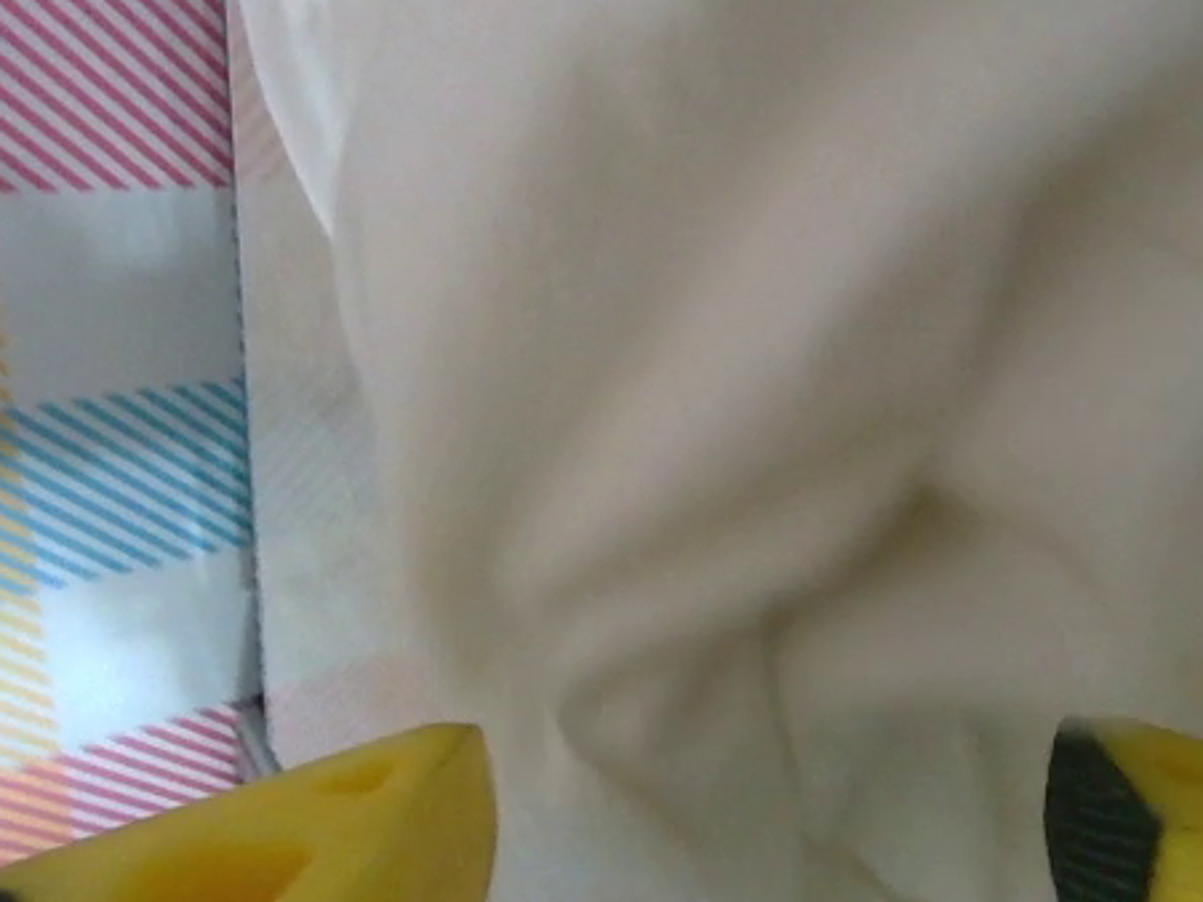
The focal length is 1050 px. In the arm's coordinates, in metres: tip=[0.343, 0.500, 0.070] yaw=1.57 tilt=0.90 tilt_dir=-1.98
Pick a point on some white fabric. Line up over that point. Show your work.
White fabric: pixel (940, 204)
Spot straight below the gripper: (1088, 632)
Offset right in the picture ≈ -0.021 m
Offset up in the picture ≈ 0.051 m
Picture right, in the arm's axes = (cos(yaw), sin(yaw)) = (cos(1.57), sin(1.57)) = (0.001, 1.000)
Picture up, in the arm's axes = (-sin(yaw), cos(yaw)) = (-1.000, 0.001)
Move = offset right × picture right + offset up × picture up = -0.021 × (0.001, 1.000) + 0.051 × (-1.000, 0.001) = (-0.051, -0.021) m
New position = tip + move = (0.343, 0.500) + (-0.051, -0.021) = (0.292, 0.479) m
Distance to move = √((-0.051)² + (-0.021)²) = 0.055 m
Lined up before moving (within 0.02 m)? 0.055 ≥ 0.02, so no
